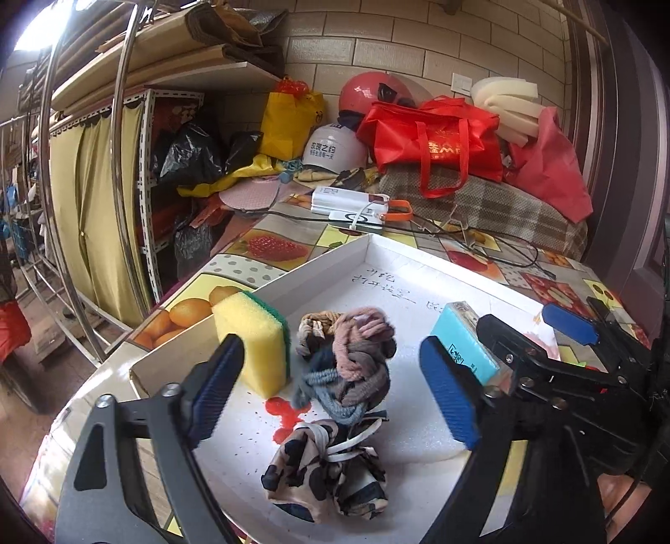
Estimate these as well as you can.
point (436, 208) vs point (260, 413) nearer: Point (260, 413).
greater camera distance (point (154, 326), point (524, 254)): Point (524, 254).
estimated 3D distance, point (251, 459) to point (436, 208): 68.4 centimetres.
